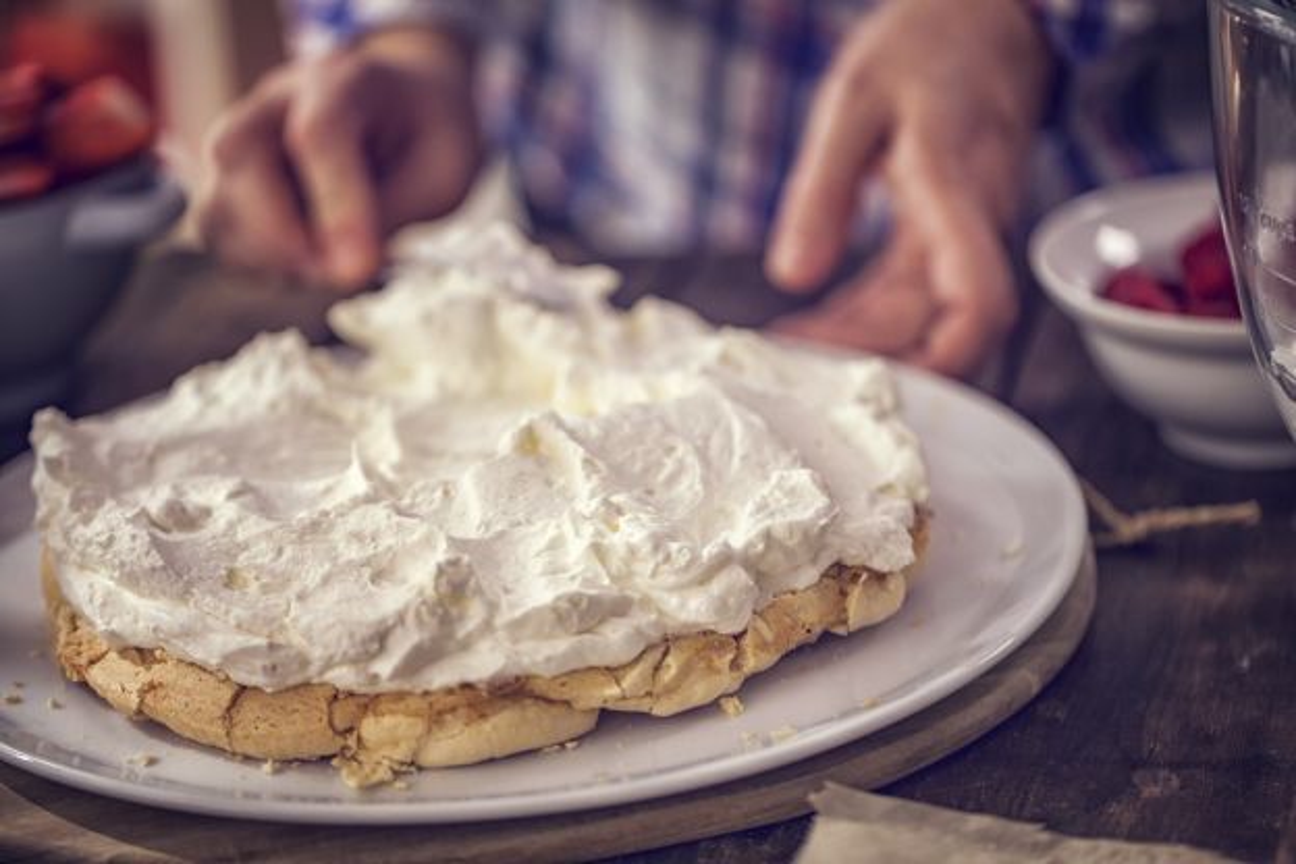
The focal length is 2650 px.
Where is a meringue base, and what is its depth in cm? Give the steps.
Location: (466, 707)
Edge pixels: (67, 676), (902, 601)
Span in pixels = √((902 − 67)² + (676 − 601)²) = 838 px
True span ≈ 22.0 cm
Distance = focal length × true span ÷ span in pixels = 2650 × 22.0 ÷ 838 = 69.6 cm
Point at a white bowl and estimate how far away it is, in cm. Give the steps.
Location: (1159, 343)
Edge pixels: (1083, 196), (1249, 466)
Span in pixels = √((1249 − 1083)² + (466 − 196)²) = 317 px
True span ≈ 10.3 cm
Distance = focal length × true span ÷ span in pixels = 2650 × 10.3 ÷ 317 = 86.1 cm
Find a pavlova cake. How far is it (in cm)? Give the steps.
Location: (474, 522)
Edge pixels: (44, 572), (923, 466)
Span in pixels = √((923 − 44)² + (572 − 466)²) = 885 px
True span ≈ 24.3 cm
Distance = focal length × true span ÷ span in pixels = 2650 × 24.3 ÷ 885 = 72.8 cm
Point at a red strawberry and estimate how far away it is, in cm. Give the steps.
Location: (98, 125)
Edge pixels: (46, 148), (146, 106)
Span in pixels = √((146 − 46)² + (148 − 106)²) = 108 px
True span ≈ 3.8 cm
Distance = focal length × true span ÷ span in pixels = 2650 × 3.8 ÷ 108 = 93.2 cm
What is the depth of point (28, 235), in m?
0.905
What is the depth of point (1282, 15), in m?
0.681
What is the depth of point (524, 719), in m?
0.692
